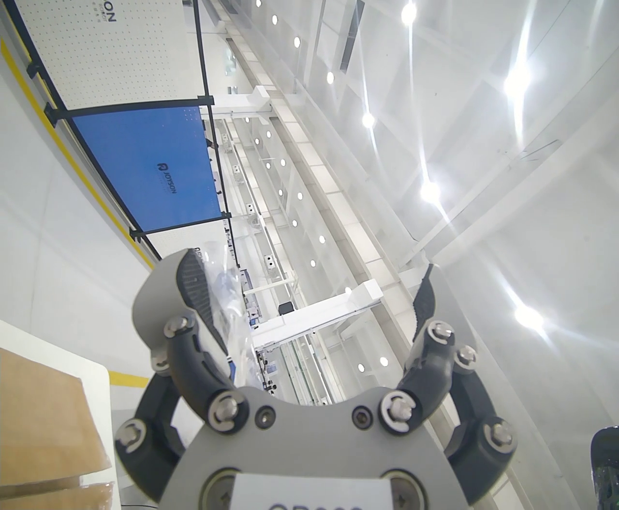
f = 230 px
(1) Find the distance between the spot at [410, 103] and the camera.
A) 193 cm B) 715 cm C) 462 cm D) 298 cm
Solution: B) 715 cm
(2) Which is closer to the camera if you compare the spot at [193, 28] and the spot at [367, 246]?
A) the spot at [193, 28] B) the spot at [367, 246]
Solution: A) the spot at [193, 28]
(3) Of the spot at [350, 184] and the spot at [488, 260], is the latter farther from the camera?
A) Yes B) No
Solution: B) No
(4) please estimate depth for the spot at [480, 251]
A) 632 cm B) 311 cm
Solution: A) 632 cm
(5) How much distance separates the camera from the spot at [457, 174]?
A) 3117 cm B) 660 cm C) 1434 cm
Solution: B) 660 cm
